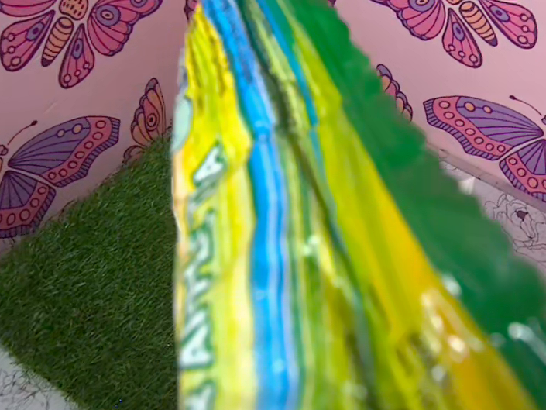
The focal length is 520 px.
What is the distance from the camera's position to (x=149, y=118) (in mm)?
758

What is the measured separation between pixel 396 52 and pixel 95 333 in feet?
1.542

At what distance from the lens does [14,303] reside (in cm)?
58.0

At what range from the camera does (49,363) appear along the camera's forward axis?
0.546 m

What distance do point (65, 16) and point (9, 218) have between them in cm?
23.0

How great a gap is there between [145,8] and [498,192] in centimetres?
49.7

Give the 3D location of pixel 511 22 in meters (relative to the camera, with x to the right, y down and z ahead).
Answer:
(0.270, -0.192, 0.544)

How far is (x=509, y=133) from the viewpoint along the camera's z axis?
628mm

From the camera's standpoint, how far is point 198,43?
0.293ft

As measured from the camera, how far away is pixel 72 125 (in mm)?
666

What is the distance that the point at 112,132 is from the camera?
0.717m

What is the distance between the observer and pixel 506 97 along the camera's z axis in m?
0.601

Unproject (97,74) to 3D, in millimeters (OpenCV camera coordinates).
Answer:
(-205, -150, 658)

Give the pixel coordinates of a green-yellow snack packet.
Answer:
(345, 343)
